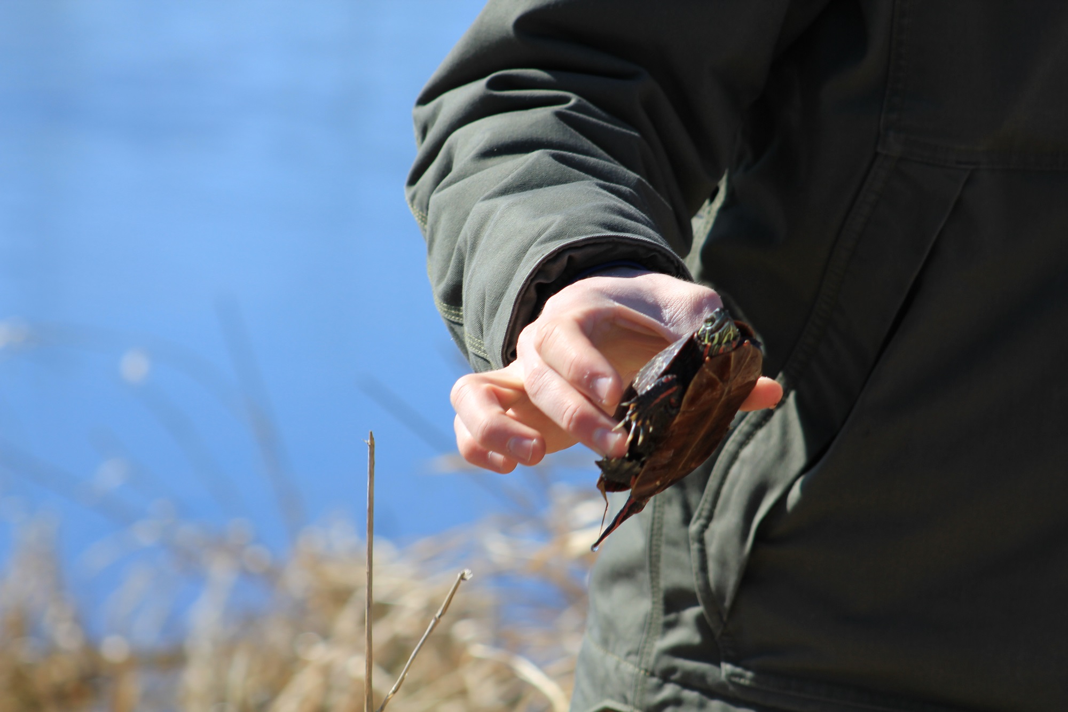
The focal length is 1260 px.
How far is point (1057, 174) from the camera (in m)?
0.489
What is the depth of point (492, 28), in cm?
51.2
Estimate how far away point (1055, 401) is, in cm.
48.4
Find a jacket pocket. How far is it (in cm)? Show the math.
Location: (821, 369)
Edges: (701, 604), (928, 168)
Size in the image = √((928 − 701)² + (604 − 168)²) = 492 px
True size ≈ 20.0 cm
Depth = focal length × true size ÷ size in the image = 1260 × 20.0 ÷ 492 = 51.2 cm
